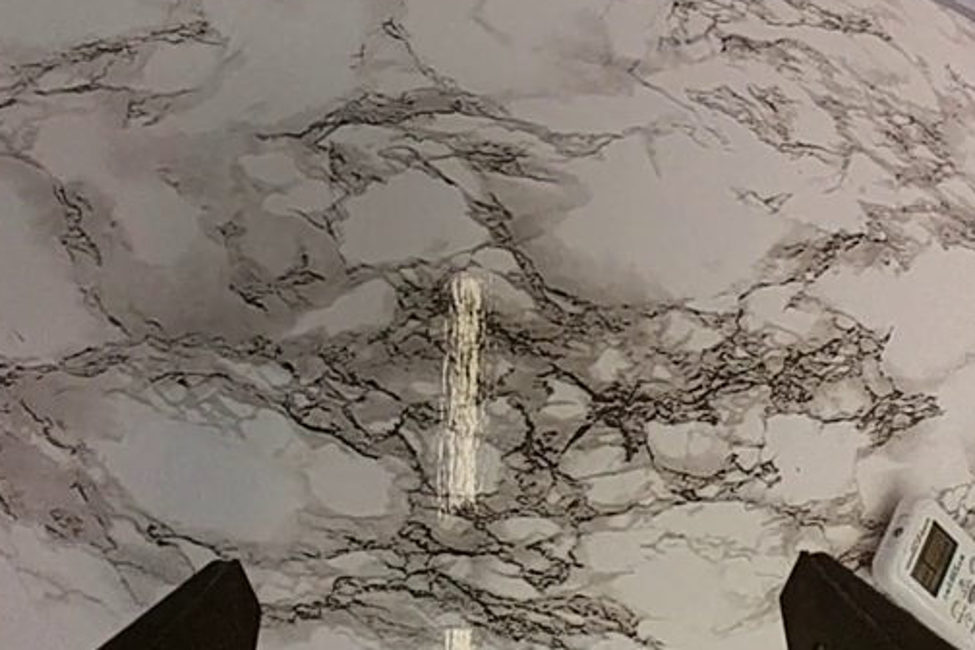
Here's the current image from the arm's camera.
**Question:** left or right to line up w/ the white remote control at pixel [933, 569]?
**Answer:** right

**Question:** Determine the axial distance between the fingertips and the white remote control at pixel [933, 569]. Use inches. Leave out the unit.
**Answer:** 4.0

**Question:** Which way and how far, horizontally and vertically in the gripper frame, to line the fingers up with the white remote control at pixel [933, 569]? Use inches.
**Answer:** right by 7.8, then down by 5.7

